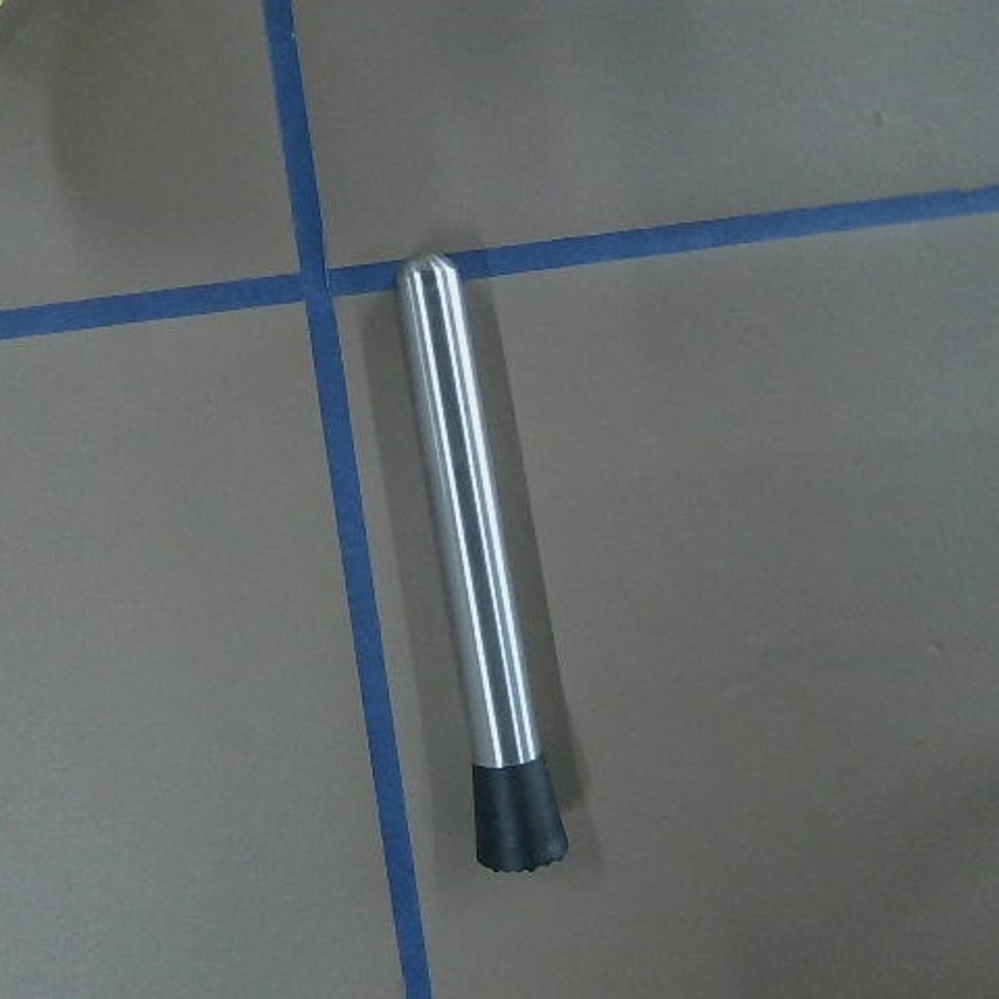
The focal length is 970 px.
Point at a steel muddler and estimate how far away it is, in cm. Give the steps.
Location: (475, 585)
Opposite edges: (438, 256), (525, 871)
Size in the image = √((525 - 438)² + (871 - 256)²) = 621 px
Actual size ≈ 21.1 cm
Distance from the camera = focal length · actual size / size in the image = 970 · 21.1 / 621 = 33.0 cm
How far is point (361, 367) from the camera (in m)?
0.341
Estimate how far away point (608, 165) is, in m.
0.342
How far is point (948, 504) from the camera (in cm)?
35.6
